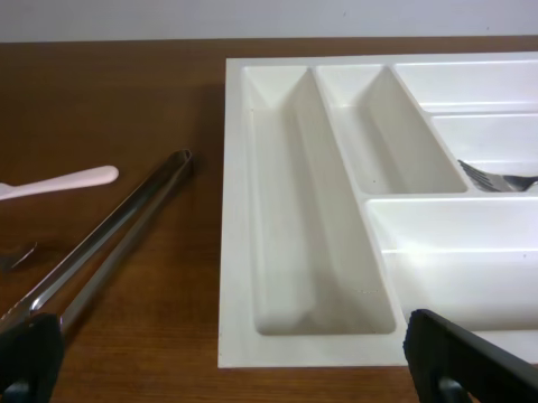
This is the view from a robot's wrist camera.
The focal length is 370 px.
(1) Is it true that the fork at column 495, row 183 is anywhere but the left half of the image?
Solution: yes
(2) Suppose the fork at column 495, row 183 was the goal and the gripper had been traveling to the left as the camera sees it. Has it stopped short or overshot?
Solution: overshot
